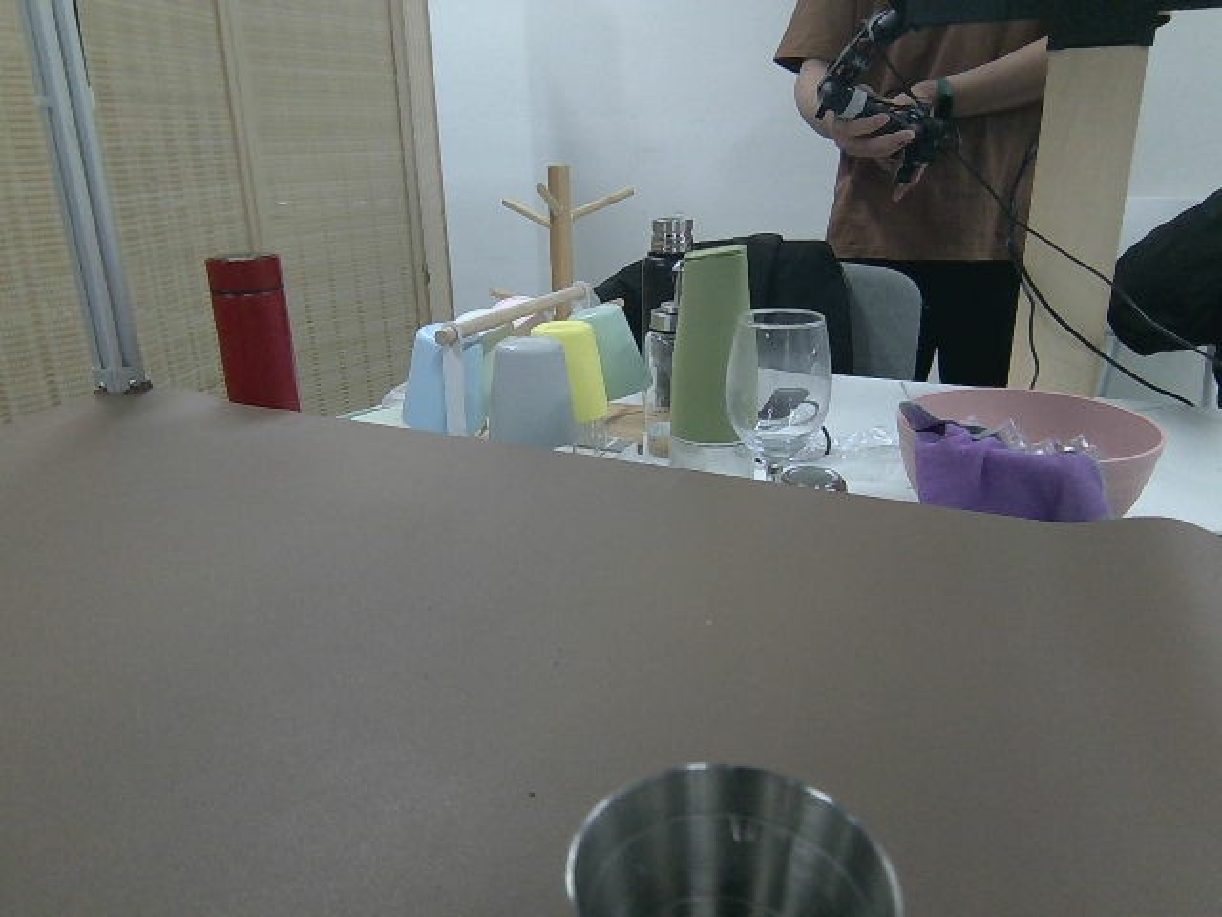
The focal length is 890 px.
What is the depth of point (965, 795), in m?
0.304
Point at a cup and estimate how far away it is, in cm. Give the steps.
Position in the image: (531, 402)
Opposite edges: (491, 392), (569, 392)
Apparent size = 569 - 491 = 78 px
True size ≈ 6.4 cm
Depth = focal length × true size / apparent size = 890 × 6.4 / 78 = 73.0 cm
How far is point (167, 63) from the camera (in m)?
1.380
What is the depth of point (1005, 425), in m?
0.781
